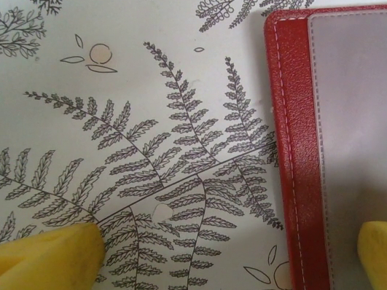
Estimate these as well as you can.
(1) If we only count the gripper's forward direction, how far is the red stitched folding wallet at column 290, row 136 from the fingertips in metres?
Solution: 0.013 meters.
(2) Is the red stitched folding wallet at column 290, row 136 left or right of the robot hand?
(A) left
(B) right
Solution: (B)
